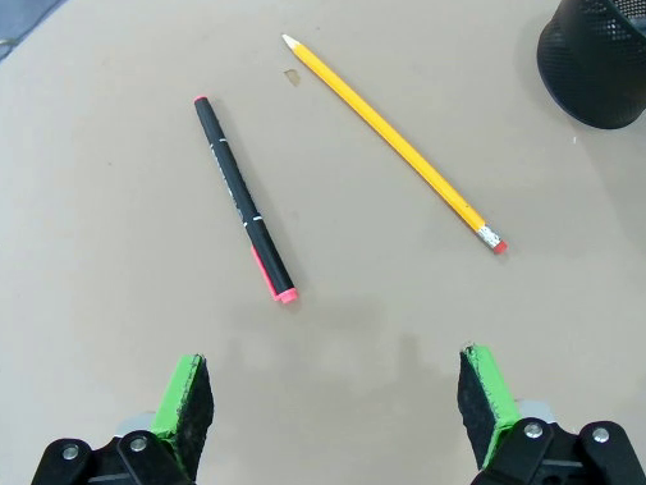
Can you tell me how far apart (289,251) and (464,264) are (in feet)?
0.317

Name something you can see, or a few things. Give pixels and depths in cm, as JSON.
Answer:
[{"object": "pencil", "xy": [393, 142], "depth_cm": 25.0}, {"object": "holder", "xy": [635, 44], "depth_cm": 15.4}]

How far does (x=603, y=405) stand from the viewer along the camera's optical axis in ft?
0.731

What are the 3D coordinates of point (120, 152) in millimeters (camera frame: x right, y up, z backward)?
(-131, 58, -278)

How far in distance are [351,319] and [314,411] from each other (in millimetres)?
56

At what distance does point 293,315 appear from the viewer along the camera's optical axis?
0.253 meters

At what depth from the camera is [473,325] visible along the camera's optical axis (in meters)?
0.239

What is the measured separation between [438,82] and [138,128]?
189mm

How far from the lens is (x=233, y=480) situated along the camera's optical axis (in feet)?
0.811

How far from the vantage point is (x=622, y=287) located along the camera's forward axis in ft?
0.748

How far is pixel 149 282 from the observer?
26.6 centimetres

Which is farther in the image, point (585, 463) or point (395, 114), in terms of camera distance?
point (395, 114)

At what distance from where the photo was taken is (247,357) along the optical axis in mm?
254

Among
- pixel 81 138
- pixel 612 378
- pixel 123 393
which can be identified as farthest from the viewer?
pixel 81 138

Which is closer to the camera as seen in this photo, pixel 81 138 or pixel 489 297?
pixel 489 297

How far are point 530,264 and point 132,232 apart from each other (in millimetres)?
235

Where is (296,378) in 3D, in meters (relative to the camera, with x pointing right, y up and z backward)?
(-0.015, -0.075, -0.249)

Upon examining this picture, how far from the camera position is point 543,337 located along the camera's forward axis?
232mm
